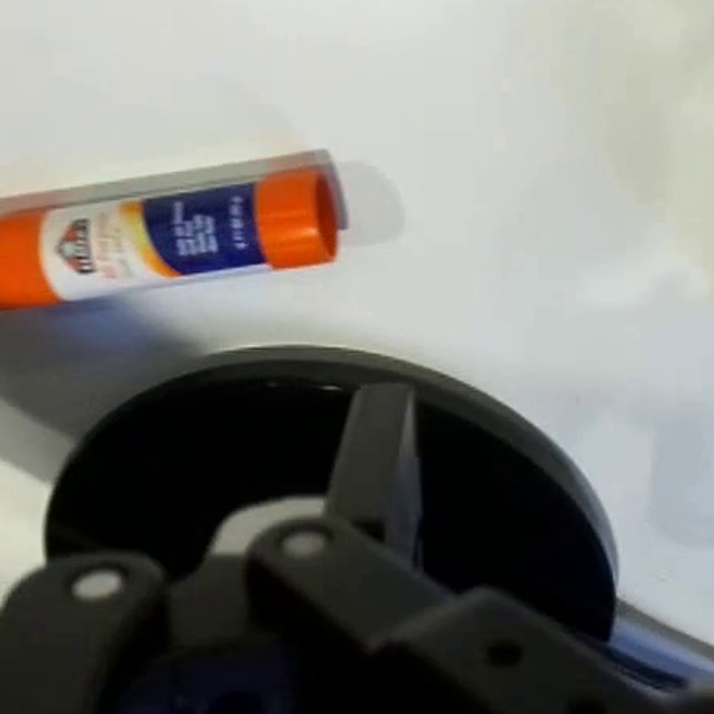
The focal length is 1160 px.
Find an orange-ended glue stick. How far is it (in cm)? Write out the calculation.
Pixel: (76, 251)
Opposite edges: (141, 198), (153, 284)
Span in the image = √((153 − 141)² + (284 − 198)²) = 87 px
True span ≈ 2.4 cm
Distance from the camera = focal length × true span ÷ span in the image = 1160 × 2.4 ÷ 87 = 32.0 cm
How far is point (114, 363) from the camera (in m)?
0.371
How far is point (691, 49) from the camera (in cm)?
31.8
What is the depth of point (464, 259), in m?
0.353
